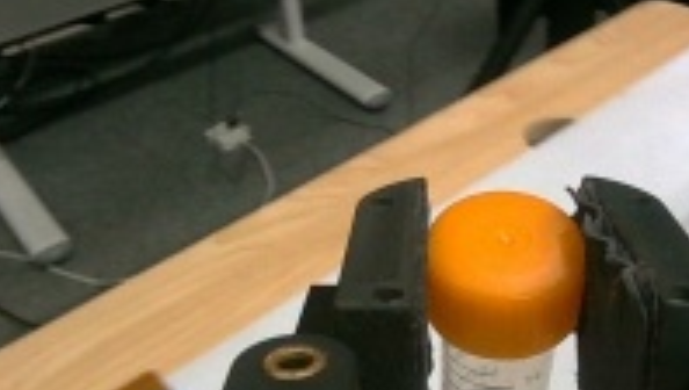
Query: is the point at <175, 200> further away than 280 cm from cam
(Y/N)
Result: N
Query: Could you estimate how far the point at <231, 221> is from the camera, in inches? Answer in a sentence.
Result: The range from the camera to the point at <231, 221> is 58.0 in.
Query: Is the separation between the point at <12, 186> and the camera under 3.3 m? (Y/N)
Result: Y
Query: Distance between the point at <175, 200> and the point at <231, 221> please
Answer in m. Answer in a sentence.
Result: The distance from the point at <175, 200> to the point at <231, 221> is 0.140 m.
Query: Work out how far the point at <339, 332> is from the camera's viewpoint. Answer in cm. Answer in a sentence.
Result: The camera is separated from the point at <339, 332> by 7.7 cm.
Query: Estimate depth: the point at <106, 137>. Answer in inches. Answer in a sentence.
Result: From the viewpoint of this photo, the point at <106, 137> is 69.0 in away.
